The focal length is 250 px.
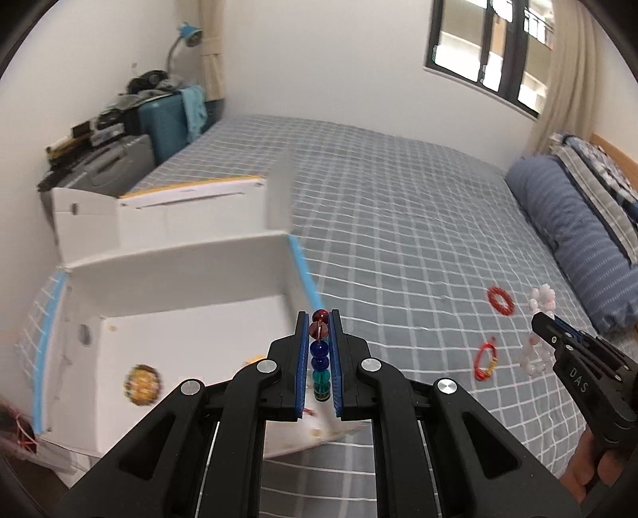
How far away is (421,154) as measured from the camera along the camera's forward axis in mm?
923

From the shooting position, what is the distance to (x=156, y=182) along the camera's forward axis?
25.17 inches

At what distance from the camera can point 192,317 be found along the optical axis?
32.1cm

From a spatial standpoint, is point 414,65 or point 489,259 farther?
point 414,65

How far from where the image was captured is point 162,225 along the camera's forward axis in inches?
17.04

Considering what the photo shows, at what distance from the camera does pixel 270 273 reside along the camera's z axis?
333 mm

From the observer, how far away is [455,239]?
0.56 meters

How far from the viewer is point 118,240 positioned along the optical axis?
0.39 meters

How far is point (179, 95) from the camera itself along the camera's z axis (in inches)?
29.09

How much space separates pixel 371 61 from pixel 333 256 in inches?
38.94

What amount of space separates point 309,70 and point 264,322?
3.691 ft

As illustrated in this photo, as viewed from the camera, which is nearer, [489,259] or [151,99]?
[489,259]

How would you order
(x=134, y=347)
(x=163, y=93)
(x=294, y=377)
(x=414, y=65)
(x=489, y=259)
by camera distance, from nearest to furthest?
(x=294, y=377) < (x=134, y=347) < (x=489, y=259) < (x=163, y=93) < (x=414, y=65)

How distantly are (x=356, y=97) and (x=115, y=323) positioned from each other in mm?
1206

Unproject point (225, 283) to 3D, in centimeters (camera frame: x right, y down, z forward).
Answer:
(-12.6, 3.1, 32.0)

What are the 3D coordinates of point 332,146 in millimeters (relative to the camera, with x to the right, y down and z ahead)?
(60, -461, 900)

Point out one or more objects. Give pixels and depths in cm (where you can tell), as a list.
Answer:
- multicoloured bead bracelet (320,355)
- red ring-shaped bracelet (501,302)
- red cord bracelet (485,362)
- grey checked bedsheet (399,199): 67.9 cm
- open white cardboard box (180,287): 29.6 cm
- blue striped bolster (578,239)

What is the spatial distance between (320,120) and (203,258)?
1023 millimetres
